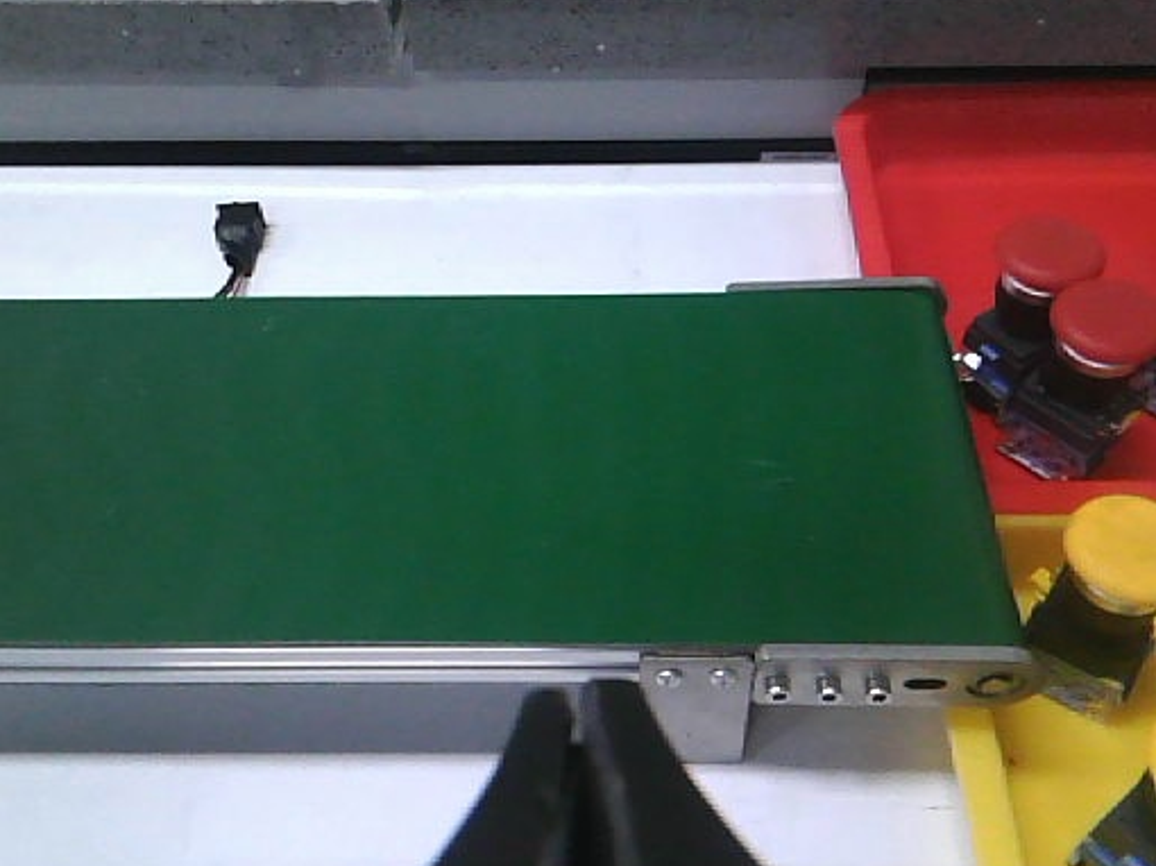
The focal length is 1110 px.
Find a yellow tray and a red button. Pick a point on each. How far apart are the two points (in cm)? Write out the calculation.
Yellow tray: pixel (1043, 771), depth: about 36.2 cm
Red button: pixel (1048, 255), depth: about 40.2 cm
Gap across the image: about 17.5 cm
Depth gap = 40.2 - 36.2 = 4.0 cm
Straight-line distance = sqrt(gap across the image^2 + depth gap^2) = sqrt(17.5^2 + 4.0^2) = 18.0 cm
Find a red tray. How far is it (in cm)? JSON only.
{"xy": [1145, 164], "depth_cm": 54.4}
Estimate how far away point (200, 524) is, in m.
0.357
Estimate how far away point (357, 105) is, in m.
0.564
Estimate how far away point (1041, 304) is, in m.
0.404
